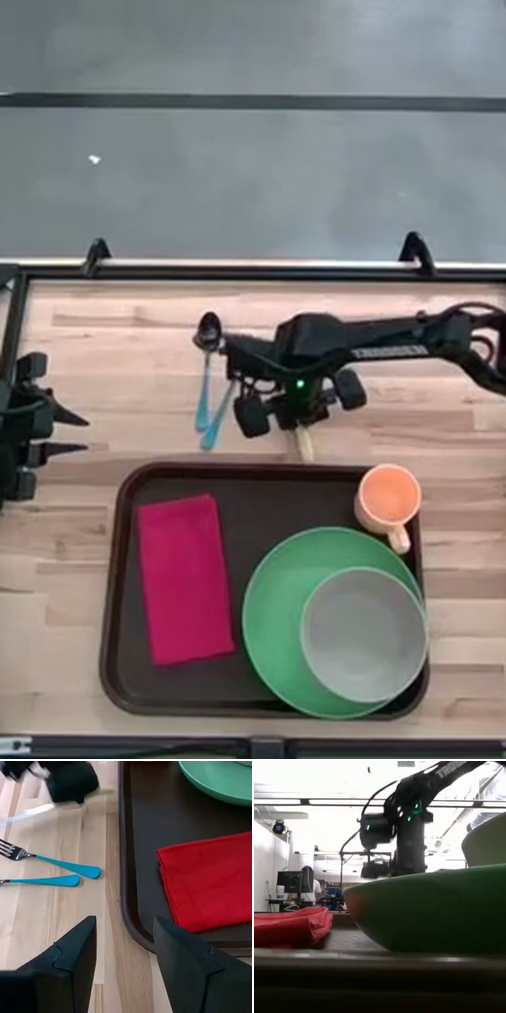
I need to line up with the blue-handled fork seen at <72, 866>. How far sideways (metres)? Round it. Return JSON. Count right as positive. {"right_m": -0.06}
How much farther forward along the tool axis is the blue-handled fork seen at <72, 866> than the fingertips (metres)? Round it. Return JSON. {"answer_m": 0.24}
